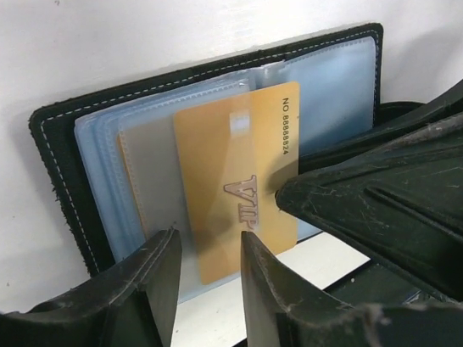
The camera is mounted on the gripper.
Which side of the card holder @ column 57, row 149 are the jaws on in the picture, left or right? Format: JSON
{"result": "right"}

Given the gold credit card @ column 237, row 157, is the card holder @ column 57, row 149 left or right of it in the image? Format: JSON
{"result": "left"}

